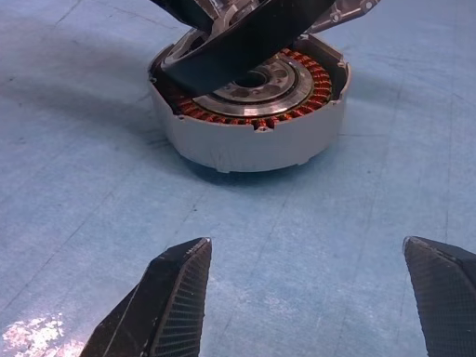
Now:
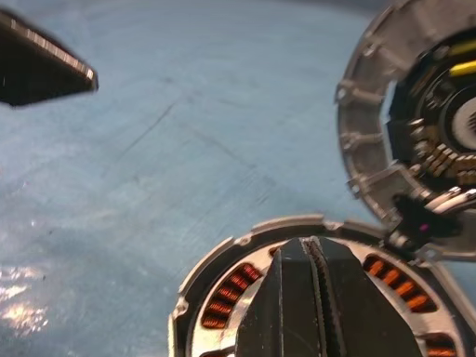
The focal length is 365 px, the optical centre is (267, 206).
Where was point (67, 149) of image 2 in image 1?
out of view
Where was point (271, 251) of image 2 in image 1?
hidden
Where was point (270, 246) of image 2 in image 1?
hidden
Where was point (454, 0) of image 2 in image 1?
out of view
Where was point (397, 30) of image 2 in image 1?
out of view
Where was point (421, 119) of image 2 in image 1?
out of view
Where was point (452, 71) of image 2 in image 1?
out of view
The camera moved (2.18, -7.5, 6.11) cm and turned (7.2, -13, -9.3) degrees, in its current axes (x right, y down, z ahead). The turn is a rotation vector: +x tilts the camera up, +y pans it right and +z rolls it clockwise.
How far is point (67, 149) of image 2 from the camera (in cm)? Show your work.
Match in image 1: out of view, so can't triangulate
Depth by eye ≈ 22.4 cm
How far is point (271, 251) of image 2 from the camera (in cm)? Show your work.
Match in image 1: hidden, so can't triangulate
Depth by eye ≈ 13.5 cm
